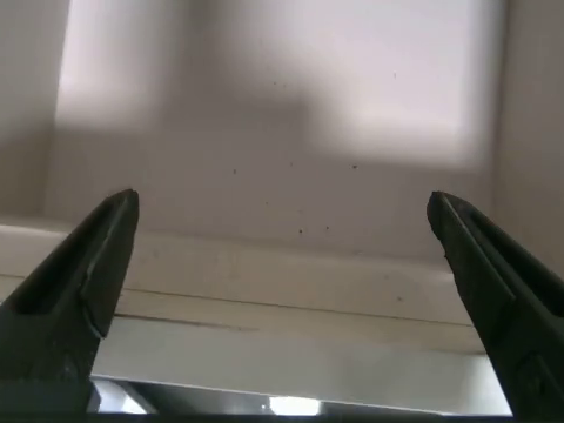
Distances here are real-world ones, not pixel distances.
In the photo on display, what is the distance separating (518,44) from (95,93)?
1.019 feet

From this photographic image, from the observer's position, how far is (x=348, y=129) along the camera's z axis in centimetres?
29.6

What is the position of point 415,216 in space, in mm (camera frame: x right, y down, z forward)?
(99, 4, 294)

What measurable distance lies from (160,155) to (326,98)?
13.3cm

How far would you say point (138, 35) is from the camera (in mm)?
285

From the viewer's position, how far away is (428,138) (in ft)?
0.98

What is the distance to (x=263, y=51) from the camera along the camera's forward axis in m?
0.29

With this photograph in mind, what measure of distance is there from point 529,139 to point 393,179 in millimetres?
89

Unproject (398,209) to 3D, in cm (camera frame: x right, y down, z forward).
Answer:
(8.7, -0.1, 29.5)

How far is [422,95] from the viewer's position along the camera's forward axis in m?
0.30

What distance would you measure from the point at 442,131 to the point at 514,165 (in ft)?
0.18

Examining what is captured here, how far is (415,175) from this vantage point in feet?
0.98

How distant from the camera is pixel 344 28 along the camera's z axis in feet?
0.97

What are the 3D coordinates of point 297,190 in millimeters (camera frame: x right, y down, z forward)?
(12, -15, 293)

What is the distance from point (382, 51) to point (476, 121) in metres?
0.09

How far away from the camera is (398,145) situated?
0.30 metres

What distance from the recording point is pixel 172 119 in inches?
11.34

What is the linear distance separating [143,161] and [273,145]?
9.9 cm
